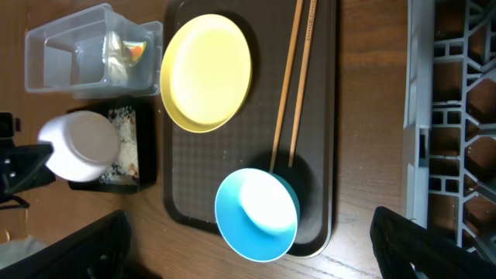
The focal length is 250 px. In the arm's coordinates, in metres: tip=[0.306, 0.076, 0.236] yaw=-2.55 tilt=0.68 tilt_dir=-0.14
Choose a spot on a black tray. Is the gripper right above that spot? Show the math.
Black tray: at (204, 156)
Going straight down, the gripper lands at: (349, 169)
Error right in the picture ≈ -0.225 m
Error up in the picture ≈ 0.006 m
Picture right, in the arm's axes = (cos(yaw), sin(yaw)) = (cos(-2.55), sin(-2.55)) = (-0.830, -0.558)
Picture up, in the arm's axes = (-sin(yaw), cos(yaw)) = (0.558, -0.830)
Move = error right × picture right + error up × picture up = -0.225 × (-0.830, -0.558) + 0.006 × (0.558, -0.830) = (0.190, 0.121) m
Target = tip + move = (0.306, 0.076) + (0.190, 0.121) = (0.496, 0.197) m
Distance to move = √(0.190² + 0.121²) = 0.225 m
Lined up (within 0.02 m)? 0.225 ≥ 0.02, so no
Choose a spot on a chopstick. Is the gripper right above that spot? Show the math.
Chopstick: at (293, 38)
Going straight down, the gripper lands at: (349, 169)
Error right in the picture ≈ -0.068 m
Error up in the picture ≈ 0.169 m
Picture right, in the arm's axes = (cos(yaw), sin(yaw)) = (cos(-2.55), sin(-2.55)) = (-0.830, -0.558)
Picture up, in the arm's axes = (-sin(yaw), cos(yaw)) = (0.558, -0.830)
Move = error right × picture right + error up × picture up = -0.068 × (-0.830, -0.558) + 0.169 × (0.558, -0.830) = (0.151, -0.102) m
Target = tip + move = (0.306, 0.076) + (0.151, -0.102) = (0.457, -0.026) m
Distance to move = √(0.151² + (-0.102)²) = 0.182 m
Lined up (within 0.02 m)? 0.182 ≥ 0.02, so no
